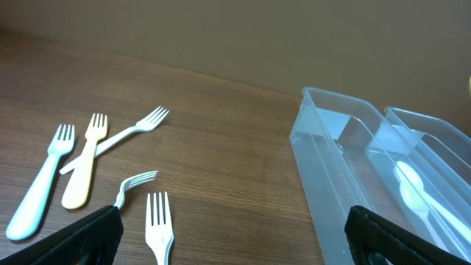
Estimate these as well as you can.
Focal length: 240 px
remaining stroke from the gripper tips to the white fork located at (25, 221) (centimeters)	8.7
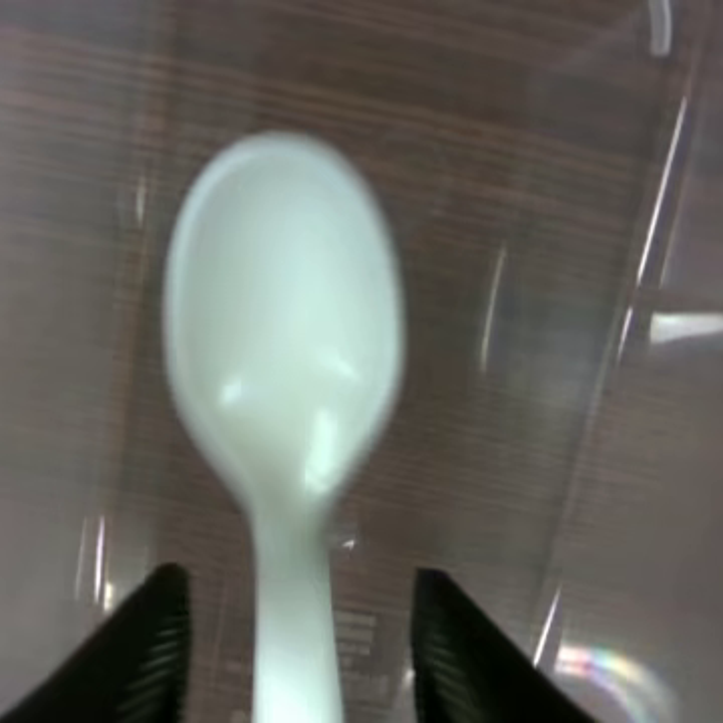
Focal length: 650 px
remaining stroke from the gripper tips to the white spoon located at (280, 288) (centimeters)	5.6
